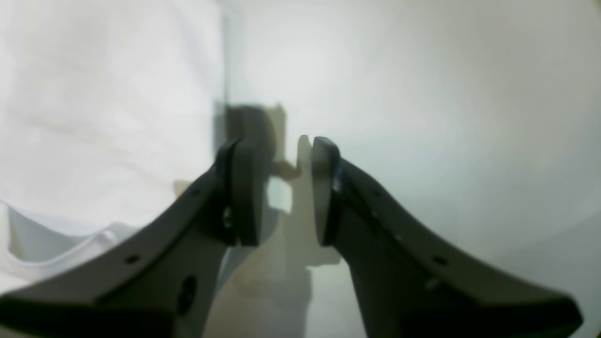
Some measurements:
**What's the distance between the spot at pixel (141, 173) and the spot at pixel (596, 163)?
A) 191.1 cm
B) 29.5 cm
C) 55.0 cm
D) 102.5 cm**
B

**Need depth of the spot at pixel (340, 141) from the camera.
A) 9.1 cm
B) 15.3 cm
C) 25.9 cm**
B

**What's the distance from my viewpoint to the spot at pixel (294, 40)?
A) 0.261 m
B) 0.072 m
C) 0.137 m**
C

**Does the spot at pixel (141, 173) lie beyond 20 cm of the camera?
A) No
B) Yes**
A

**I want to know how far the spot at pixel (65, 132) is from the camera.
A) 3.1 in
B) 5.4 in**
B

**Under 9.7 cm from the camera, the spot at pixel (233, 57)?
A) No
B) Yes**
A

